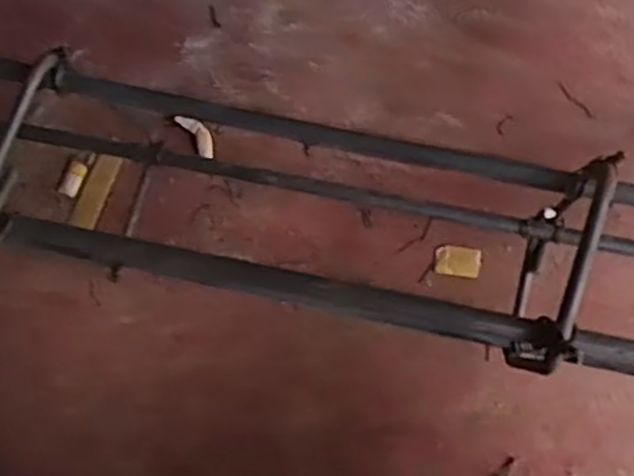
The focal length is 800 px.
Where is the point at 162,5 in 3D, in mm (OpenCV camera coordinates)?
(-95, -143, 492)

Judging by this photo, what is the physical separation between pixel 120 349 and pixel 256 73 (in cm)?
18.3

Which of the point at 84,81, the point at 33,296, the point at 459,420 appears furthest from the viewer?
the point at 33,296

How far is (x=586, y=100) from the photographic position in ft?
1.491

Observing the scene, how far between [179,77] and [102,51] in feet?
0.182

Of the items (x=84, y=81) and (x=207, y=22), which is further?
(x=207, y=22)

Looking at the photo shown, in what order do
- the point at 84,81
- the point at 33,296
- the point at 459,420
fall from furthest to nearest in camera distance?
the point at 33,296
the point at 459,420
the point at 84,81

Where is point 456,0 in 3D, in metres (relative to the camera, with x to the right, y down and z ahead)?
(0.082, -0.139, 0.468)

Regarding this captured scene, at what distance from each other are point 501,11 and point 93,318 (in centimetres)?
30.1

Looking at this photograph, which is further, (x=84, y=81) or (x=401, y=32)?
(x=401, y=32)

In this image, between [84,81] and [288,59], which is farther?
[288,59]

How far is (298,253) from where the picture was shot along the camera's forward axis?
0.470 meters

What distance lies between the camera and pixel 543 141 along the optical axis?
452mm

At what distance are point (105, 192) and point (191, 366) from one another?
4.60 inches

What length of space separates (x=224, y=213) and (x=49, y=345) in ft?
0.440

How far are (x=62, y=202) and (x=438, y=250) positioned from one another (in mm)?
228

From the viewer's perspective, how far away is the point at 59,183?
49.5 cm

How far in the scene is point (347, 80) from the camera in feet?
1.551

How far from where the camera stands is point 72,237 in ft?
0.951

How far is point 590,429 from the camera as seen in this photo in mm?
431

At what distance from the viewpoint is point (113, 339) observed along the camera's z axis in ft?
1.560

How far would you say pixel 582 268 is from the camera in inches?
9.45

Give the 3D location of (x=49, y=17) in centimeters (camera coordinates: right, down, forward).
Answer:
(-16.7, -13.7, 49.9)
